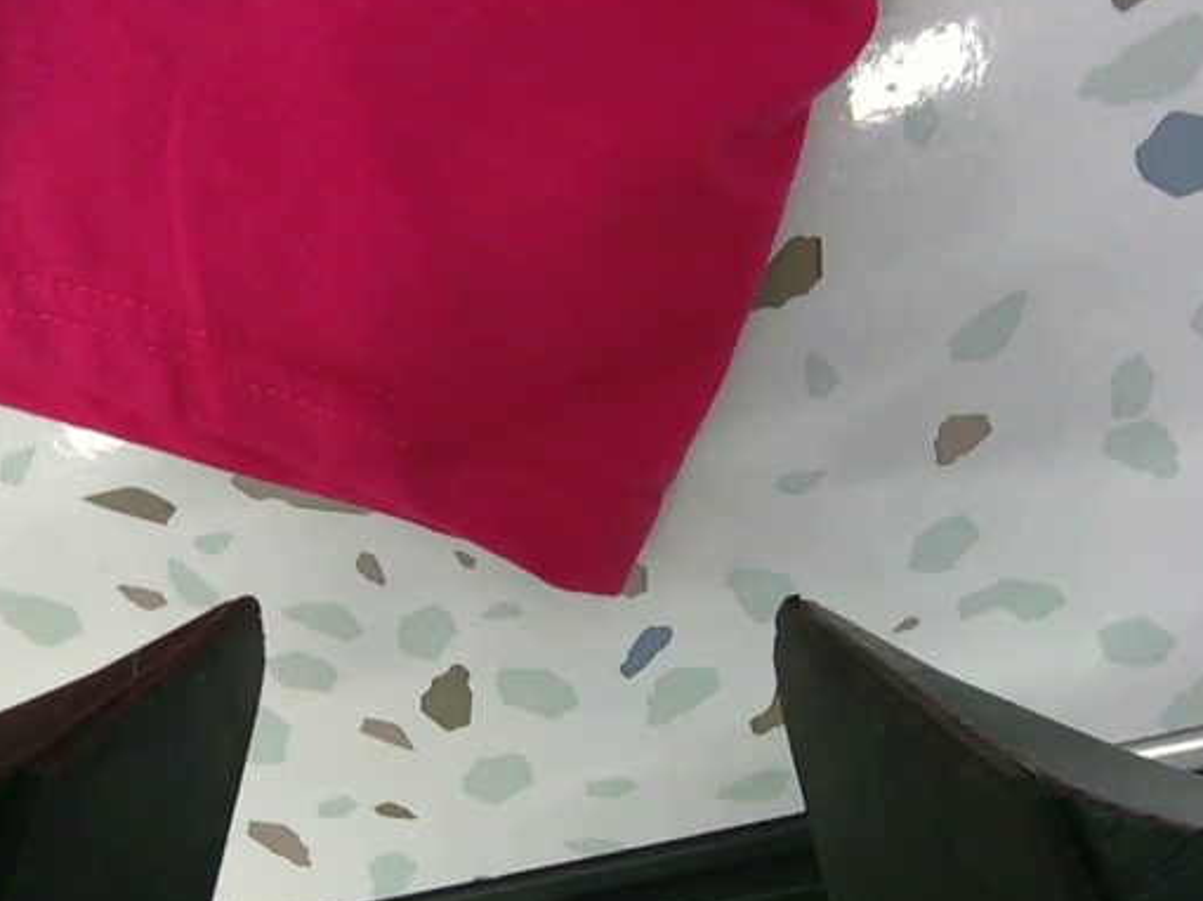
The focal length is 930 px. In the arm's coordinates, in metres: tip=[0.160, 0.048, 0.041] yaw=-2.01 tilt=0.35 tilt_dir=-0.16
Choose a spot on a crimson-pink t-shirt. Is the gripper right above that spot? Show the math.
Crimson-pink t-shirt: at (390, 225)
Going straight down, the gripper lands at: (535, 525)
Gap right in the image ≈ -0.023 m
Gap up in the image ≈ 0.056 m
Image right, in the arm's axes = (cos(yaw), sin(yaw)) = (cos(-2.01), sin(-2.01)) = (-0.425, -0.905)
Image up, in the arm's axes = (-sin(yaw), cos(yaw)) = (0.905, -0.425)
Move = gap right * image right + gap up * image up = -0.023 * (-0.425, -0.905) + 0.056 * (0.905, -0.425) = (0.060, -0.003) m
Target = tip + move = (0.160, 0.048) + (0.060, -0.003) = (0.220, 0.045) m
Distance to move = sqrt(0.060^2 + (-0.003)^2) = 0.060 m
Lined up (within 0.02 m)? 0.060 >= 0.02, so no
